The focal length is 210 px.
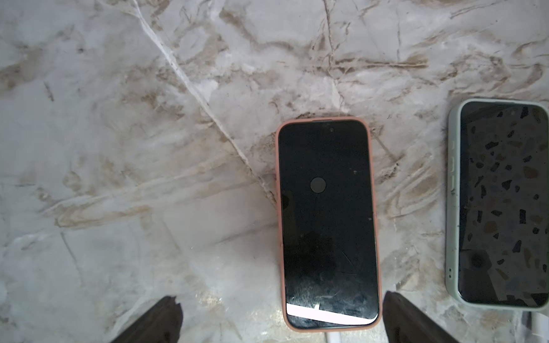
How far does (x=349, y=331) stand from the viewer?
153mm

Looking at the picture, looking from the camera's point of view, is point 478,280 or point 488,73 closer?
point 478,280

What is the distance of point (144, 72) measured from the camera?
18.2 centimetres

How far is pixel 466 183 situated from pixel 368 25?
0.14 meters

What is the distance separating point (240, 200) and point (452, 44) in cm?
21.6

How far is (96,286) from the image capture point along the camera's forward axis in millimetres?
162

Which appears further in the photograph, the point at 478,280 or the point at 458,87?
the point at 458,87

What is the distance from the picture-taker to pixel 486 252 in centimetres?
14.7

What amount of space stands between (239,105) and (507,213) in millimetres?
220

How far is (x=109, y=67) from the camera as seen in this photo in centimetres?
18.3

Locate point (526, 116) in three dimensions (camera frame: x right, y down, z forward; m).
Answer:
(0.198, -0.040, 0.161)

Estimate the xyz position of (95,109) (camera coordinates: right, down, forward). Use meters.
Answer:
(-0.145, -0.046, 0.179)

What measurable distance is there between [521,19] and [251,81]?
0.24 m

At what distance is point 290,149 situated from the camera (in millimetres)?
163

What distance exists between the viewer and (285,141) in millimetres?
164

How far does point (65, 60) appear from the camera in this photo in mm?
185

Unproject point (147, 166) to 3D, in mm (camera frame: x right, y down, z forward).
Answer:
(-101, -3, 172)

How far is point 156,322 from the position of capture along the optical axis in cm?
7.6

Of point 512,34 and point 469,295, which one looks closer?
point 469,295

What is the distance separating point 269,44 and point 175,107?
0.09 m

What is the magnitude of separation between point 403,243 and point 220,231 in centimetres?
14.4
